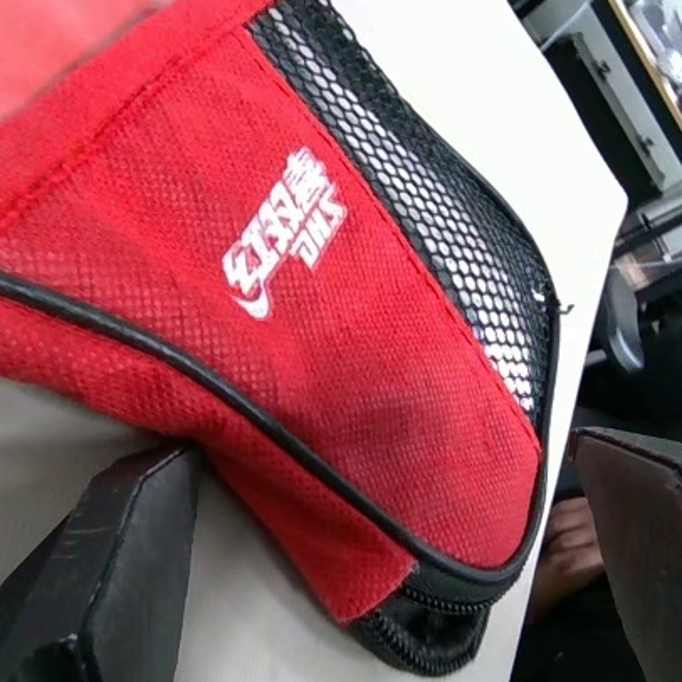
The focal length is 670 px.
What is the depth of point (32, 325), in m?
0.080
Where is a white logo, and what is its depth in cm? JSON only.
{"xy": [298, 220], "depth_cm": 12.2}
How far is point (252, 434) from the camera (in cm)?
9.4
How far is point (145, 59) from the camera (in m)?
0.108
